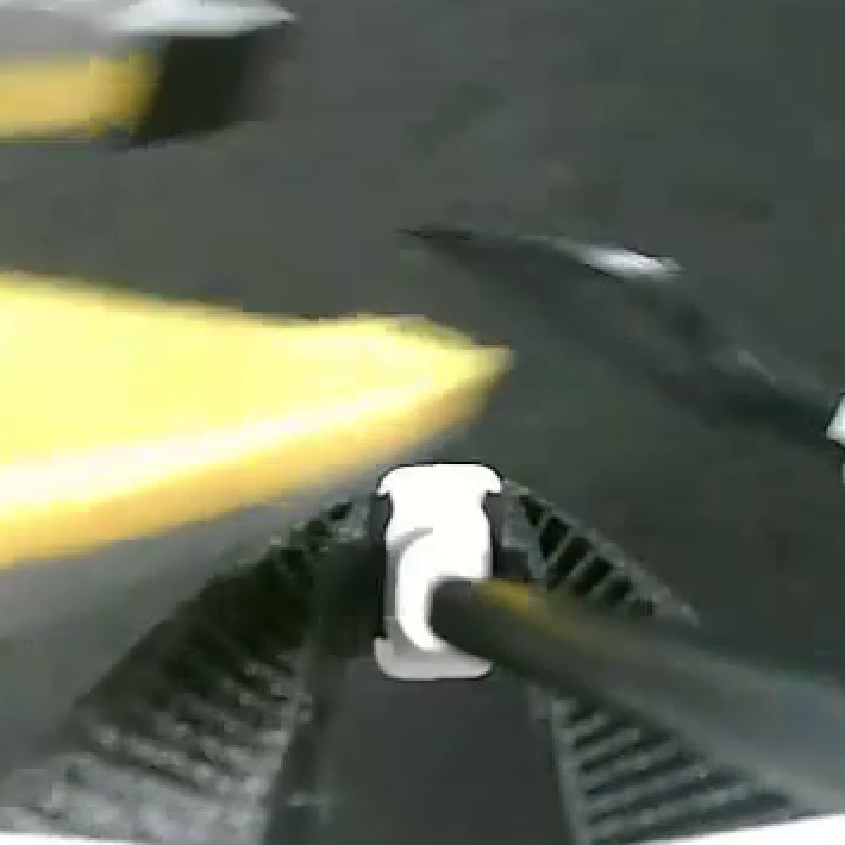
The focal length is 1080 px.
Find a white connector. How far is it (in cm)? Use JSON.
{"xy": [439, 536], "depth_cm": 12.6}
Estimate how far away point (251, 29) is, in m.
0.119
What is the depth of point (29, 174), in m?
0.298
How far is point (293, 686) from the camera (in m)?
0.097
